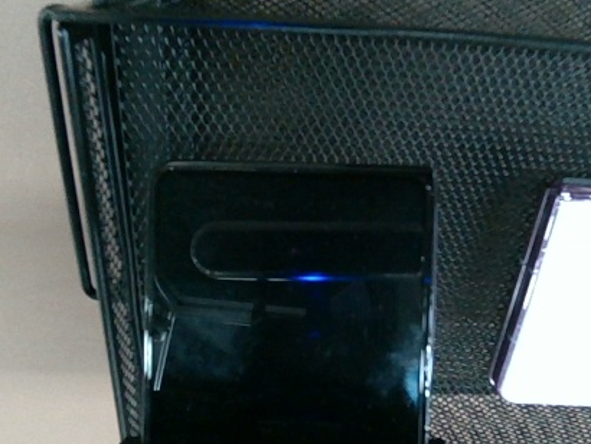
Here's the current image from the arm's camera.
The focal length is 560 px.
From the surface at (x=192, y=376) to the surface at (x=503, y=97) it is 231 mm.
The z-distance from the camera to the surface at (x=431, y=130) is 297 mm.
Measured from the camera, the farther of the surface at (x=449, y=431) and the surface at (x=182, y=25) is the surface at (x=449, y=431).
